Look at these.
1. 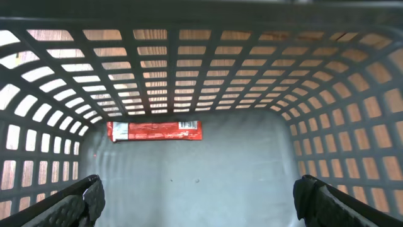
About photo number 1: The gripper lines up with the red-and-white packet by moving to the left.
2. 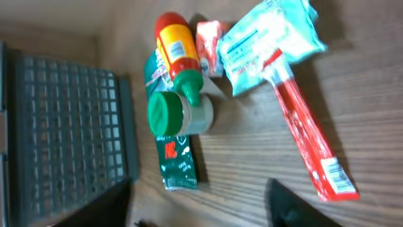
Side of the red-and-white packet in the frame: right.
